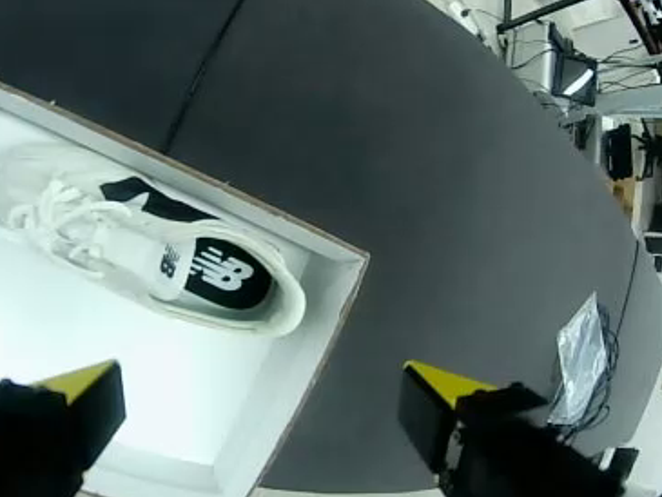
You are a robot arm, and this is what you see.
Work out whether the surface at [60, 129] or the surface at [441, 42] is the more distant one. the surface at [441, 42]
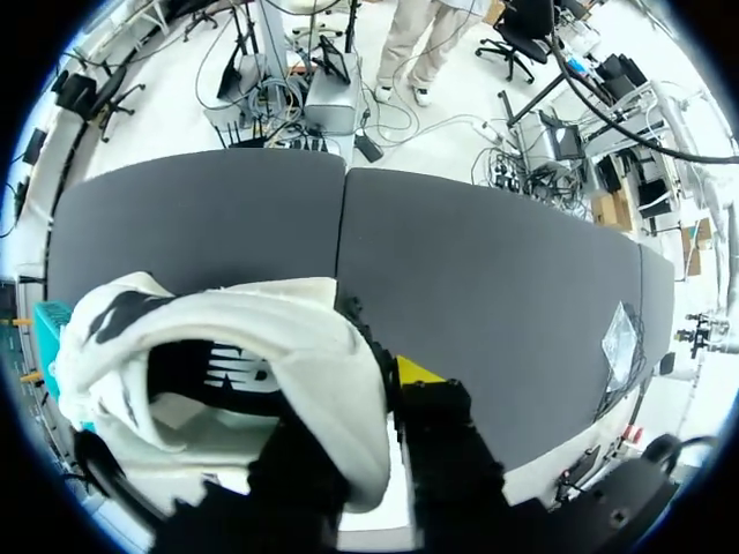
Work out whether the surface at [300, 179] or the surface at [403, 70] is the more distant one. the surface at [403, 70]
